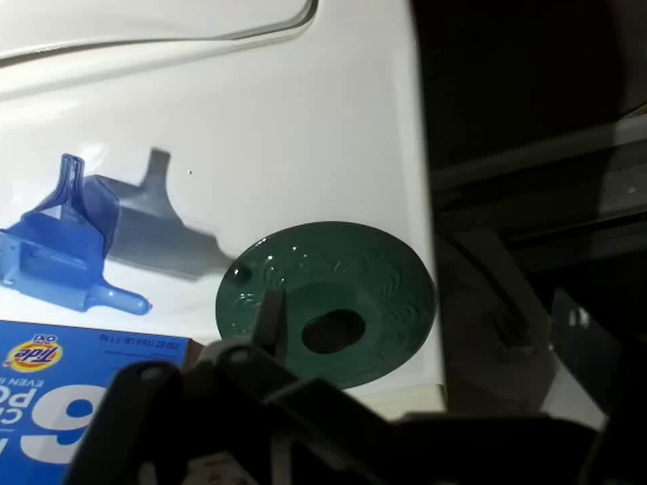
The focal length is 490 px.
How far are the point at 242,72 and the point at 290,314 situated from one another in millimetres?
261

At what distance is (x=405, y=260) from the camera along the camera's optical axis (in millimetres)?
529

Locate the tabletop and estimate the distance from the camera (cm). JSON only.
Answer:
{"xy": [285, 135], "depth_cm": 45.0}

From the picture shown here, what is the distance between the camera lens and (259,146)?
1.490 feet

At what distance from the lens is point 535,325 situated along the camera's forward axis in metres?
1.089

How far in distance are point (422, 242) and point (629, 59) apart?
47.24 inches

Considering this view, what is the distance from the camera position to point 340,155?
0.464 m

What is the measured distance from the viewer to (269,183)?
1.559 ft

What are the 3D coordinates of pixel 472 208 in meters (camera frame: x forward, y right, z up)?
(1.543, 0.467, 0.106)

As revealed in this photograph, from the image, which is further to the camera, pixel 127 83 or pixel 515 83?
pixel 515 83

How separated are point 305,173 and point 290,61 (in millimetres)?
103

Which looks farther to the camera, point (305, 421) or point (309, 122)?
point (309, 122)

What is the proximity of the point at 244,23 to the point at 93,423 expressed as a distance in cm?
37.6

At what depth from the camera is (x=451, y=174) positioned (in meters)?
1.485

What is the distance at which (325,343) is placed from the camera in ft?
1.890

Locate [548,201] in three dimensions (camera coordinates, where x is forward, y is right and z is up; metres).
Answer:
(1.555, 0.709, 0.129)

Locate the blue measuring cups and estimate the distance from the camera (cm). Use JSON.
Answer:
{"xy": [63, 252], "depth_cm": 40.9}

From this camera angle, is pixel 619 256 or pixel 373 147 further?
pixel 619 256

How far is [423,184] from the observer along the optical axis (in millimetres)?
490
